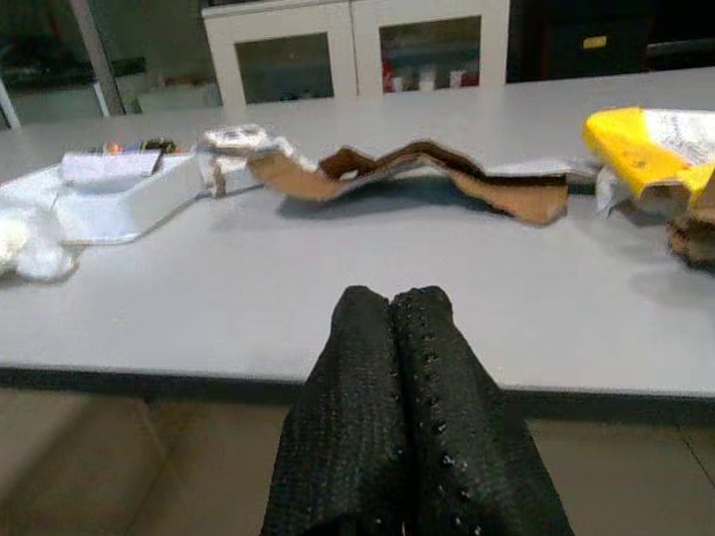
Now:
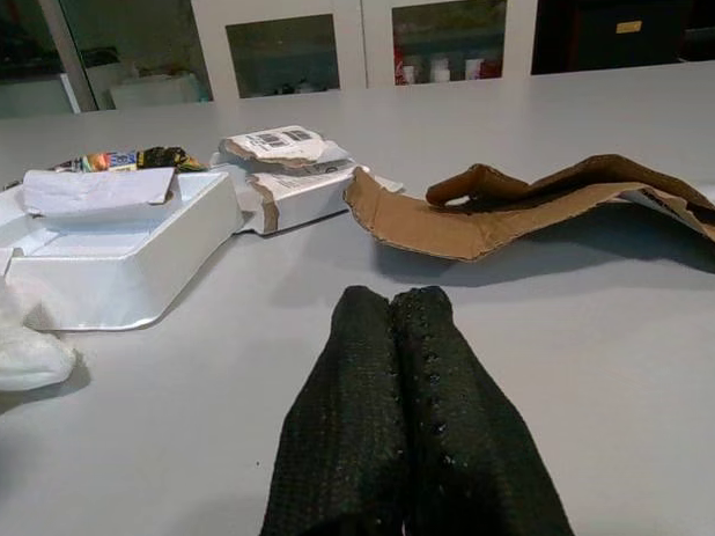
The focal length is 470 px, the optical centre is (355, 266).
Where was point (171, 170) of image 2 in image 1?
[158, 154]
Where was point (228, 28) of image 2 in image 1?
[237, 45]
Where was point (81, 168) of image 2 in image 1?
[101, 153]
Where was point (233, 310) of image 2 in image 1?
[183, 234]
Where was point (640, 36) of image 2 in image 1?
[606, 50]
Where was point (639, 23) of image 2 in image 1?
[604, 39]
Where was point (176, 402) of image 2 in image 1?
[139, 271]
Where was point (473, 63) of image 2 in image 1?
[456, 74]
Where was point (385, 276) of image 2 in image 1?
[282, 217]
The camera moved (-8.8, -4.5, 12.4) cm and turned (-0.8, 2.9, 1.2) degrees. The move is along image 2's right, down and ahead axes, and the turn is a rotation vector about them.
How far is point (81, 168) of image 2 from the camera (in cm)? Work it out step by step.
Match in image 1: (101, 153)
Lens distortion: small
Corrected for the turn = (101, 153) rotated by (0.8, -2.9, -1.2) degrees = (66, 148)
Disparity in y = 148 - 168 = -20 px
Pixels from centre = 148 - 266 = -118 px
Depth = (focal length * move down - pixels from centre * move ahead) / disparity = (470 * (-4.5) - (-118) * 12.4) / (-20) = (-2115 - (-1463.2)) / (-20) = -651.8 / (-20) = 32.6 cm
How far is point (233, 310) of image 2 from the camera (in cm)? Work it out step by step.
Match in image 1: (183, 234)
Lens distortion: small
Corrected for the turn = (183, 234) rotated by (0.8, -2.9, -1.2) degrees = (155, 231)
Disparity in y = 231 - 310 = -79 px
Pixels from centre = 231 - 266 = -35 px
Depth = (focal length * move down - pixels from centre * move ahead) / disparity = (470 * (-4.5) - (-35) * 12.4) / (-79) = (-2115 - (-434)) / (-79) = -1681 / (-79) = 21.3 cm
